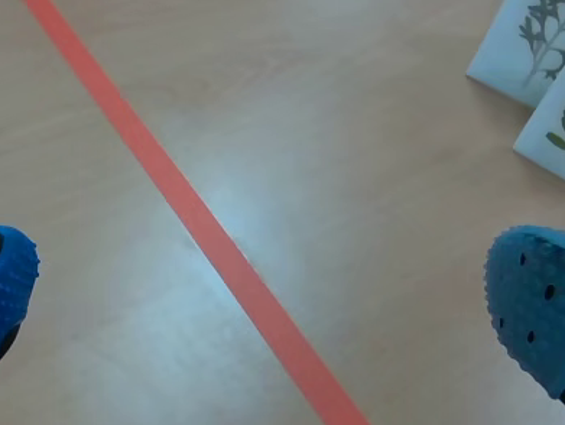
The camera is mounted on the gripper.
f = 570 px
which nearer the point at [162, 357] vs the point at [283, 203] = point at [162, 357]
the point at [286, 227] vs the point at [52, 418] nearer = point at [52, 418]
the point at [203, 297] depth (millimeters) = 309
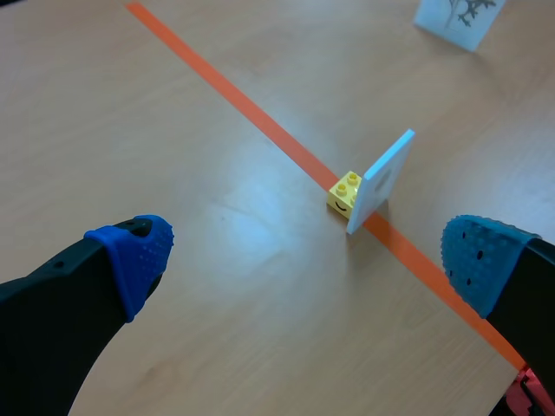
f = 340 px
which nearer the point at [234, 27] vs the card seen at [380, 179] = card seen at [380, 179]
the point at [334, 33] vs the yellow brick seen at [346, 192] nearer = yellow brick seen at [346, 192]
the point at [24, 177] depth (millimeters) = 311
